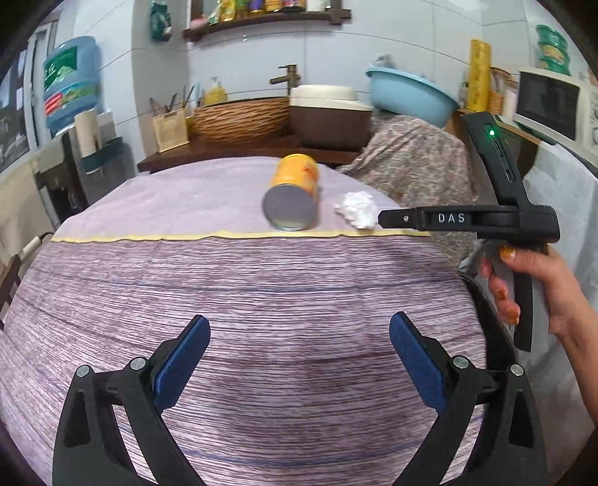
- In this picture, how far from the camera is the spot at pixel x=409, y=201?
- The range from the camera to the spot at pixel x=409, y=201 is 25.3in.
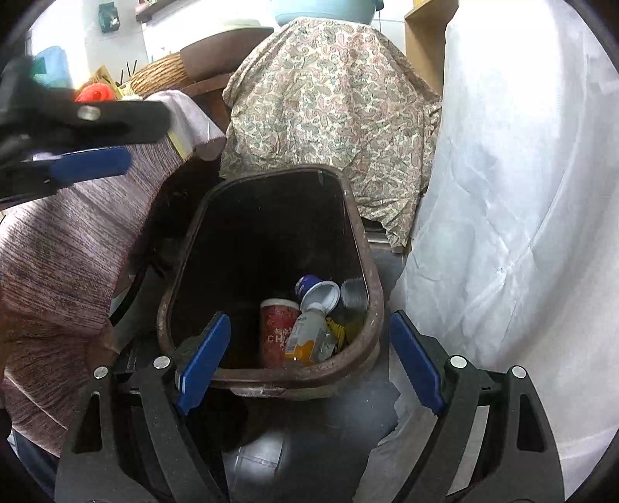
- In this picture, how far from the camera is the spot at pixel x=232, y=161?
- The range from the camera to the spot at pixel x=232, y=161 is 26.3in.
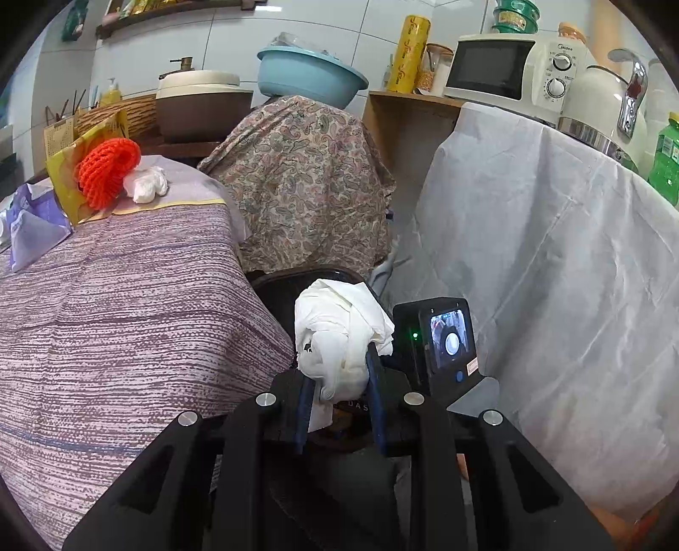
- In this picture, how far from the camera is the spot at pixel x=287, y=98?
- The range from the camera to the spot at pixel x=287, y=98 is 20.1in.
